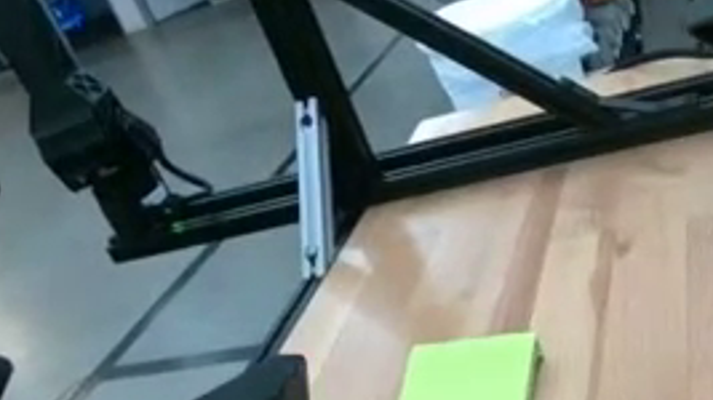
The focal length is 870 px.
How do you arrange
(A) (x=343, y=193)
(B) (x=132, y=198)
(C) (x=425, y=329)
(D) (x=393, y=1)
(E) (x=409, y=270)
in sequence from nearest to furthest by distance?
(C) (x=425, y=329) → (E) (x=409, y=270) → (D) (x=393, y=1) → (A) (x=343, y=193) → (B) (x=132, y=198)

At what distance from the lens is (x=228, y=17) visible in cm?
548.2

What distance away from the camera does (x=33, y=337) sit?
123.06 inches

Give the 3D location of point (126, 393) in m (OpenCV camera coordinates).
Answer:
(-0.630, 0.543, 2.491)

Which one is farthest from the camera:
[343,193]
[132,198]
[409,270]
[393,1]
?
[132,198]

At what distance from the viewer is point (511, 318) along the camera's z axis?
0.53m

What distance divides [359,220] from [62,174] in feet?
0.89

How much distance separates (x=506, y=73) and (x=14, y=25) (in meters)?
0.40

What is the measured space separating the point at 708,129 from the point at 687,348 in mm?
267

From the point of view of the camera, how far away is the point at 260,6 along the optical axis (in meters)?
0.71

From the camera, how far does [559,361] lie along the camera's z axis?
46.7cm

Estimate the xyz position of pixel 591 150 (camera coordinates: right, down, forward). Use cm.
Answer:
(19.1, -4.0, 68.2)

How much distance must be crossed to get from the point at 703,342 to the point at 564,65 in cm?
188.2

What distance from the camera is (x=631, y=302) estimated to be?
0.49 metres

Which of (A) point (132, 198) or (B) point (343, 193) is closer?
(B) point (343, 193)

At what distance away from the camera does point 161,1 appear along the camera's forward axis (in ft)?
16.21

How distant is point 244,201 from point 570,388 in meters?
0.48

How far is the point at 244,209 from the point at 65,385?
2.09 meters

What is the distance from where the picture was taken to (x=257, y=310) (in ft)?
8.56

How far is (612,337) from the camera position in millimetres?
466

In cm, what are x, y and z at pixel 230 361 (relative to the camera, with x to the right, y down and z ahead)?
(-33.4, 44.4, 241.2)

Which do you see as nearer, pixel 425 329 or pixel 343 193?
pixel 425 329

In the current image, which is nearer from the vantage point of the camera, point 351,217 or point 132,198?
point 351,217
